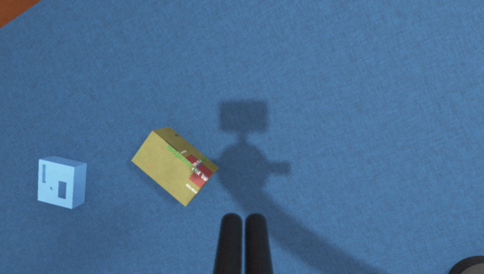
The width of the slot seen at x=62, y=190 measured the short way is 1.6 centimeters.
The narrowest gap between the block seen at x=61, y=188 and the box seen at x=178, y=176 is 13.0 centimeters.
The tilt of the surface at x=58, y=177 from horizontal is 0°.
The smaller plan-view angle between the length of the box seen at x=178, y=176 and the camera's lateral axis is 39°.
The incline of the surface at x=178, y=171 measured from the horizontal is 0°.
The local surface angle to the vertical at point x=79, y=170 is 0°.
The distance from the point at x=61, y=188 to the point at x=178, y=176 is 24.7 centimeters.
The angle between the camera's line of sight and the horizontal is 77°.
